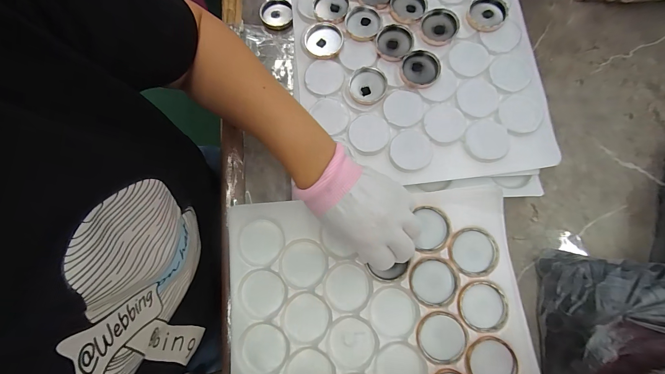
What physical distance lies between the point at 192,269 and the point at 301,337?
0.440 ft

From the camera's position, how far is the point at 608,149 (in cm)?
38.1

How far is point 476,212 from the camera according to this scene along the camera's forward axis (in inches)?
13.06

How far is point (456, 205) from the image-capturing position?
0.33 meters

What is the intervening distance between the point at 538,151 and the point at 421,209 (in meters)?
0.16

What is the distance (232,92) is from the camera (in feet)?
0.95

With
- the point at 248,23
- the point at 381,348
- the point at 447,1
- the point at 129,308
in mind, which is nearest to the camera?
the point at 129,308

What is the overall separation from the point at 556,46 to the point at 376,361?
0.48 metres

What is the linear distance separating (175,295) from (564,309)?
389mm

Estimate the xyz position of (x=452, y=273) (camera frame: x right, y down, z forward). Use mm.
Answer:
(129, 93, 325)

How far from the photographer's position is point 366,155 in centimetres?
36.8

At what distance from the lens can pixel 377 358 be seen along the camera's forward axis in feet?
1.03

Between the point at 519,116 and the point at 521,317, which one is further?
the point at 519,116

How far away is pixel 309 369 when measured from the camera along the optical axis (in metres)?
0.32

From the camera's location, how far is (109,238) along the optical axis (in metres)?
0.21

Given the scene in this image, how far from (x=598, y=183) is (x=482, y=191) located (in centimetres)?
17.3

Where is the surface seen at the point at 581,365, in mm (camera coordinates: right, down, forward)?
(240, 172, 289)

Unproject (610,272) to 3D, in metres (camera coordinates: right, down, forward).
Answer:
(0.283, 0.087, 0.306)

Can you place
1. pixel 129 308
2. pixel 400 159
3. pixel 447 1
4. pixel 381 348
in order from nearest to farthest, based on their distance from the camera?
pixel 129 308 < pixel 381 348 < pixel 400 159 < pixel 447 1

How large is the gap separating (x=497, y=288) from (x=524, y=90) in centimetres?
24.6

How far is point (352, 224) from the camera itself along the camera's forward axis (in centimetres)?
26.7

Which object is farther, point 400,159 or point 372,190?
point 400,159

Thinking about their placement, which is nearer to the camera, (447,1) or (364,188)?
(364,188)
